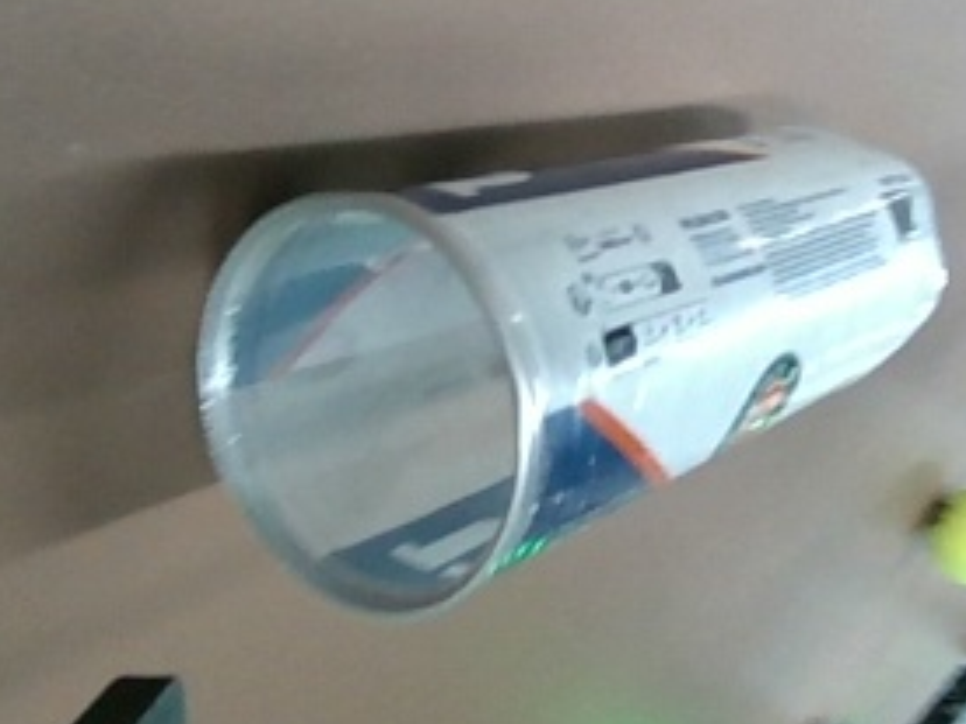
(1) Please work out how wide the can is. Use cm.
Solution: 6.7 cm
